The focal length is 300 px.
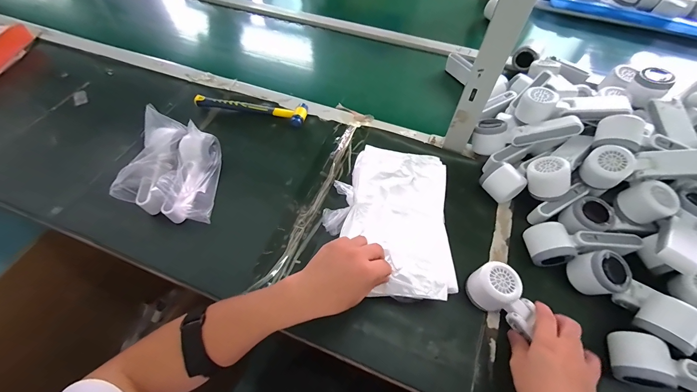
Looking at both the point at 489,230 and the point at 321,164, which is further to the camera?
the point at 321,164

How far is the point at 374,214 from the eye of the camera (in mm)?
448

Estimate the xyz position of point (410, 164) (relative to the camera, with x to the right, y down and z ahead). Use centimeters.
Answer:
(10.5, -5.3, 50.4)

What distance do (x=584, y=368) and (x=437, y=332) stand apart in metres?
0.166

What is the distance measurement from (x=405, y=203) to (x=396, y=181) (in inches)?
1.70

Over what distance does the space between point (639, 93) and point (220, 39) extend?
6.327 ft

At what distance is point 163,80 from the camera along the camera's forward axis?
721 millimetres

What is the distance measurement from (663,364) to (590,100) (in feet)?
1.344

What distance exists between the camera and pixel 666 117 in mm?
507

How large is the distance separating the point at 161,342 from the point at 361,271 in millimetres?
246

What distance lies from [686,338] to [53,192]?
109.2 cm

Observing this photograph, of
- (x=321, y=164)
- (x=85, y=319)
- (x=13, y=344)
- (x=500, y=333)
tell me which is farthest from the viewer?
(x=85, y=319)

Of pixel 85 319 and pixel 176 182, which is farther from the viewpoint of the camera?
pixel 85 319

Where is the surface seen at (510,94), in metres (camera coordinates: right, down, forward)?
(0.342, -0.215, 0.634)

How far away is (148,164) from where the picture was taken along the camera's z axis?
50.3 cm

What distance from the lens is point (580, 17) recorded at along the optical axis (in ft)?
2.944

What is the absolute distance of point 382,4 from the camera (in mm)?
1364

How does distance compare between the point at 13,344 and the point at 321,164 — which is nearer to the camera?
the point at 321,164

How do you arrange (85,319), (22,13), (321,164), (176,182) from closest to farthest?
(176,182)
(321,164)
(85,319)
(22,13)

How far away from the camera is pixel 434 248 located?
1.454 ft

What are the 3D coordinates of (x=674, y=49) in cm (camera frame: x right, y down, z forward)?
(92.3, -41.4, 85.1)

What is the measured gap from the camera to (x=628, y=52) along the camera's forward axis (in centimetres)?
89.4

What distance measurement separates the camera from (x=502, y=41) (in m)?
0.401
